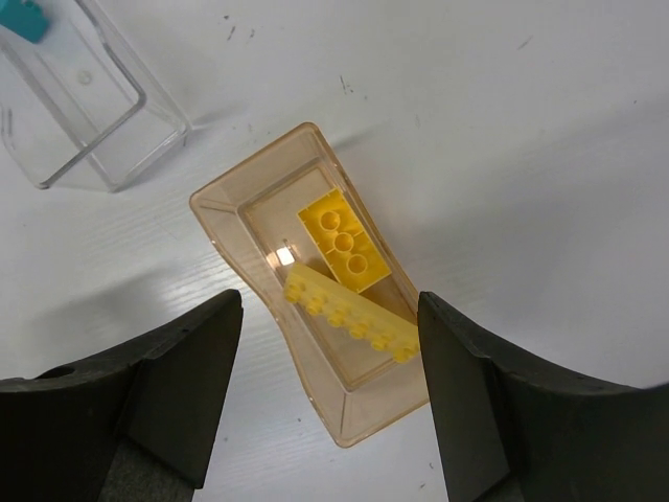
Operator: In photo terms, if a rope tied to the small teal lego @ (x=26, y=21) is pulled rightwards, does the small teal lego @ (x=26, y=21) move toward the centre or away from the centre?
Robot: Toward the centre
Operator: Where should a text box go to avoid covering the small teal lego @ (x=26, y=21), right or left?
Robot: Right
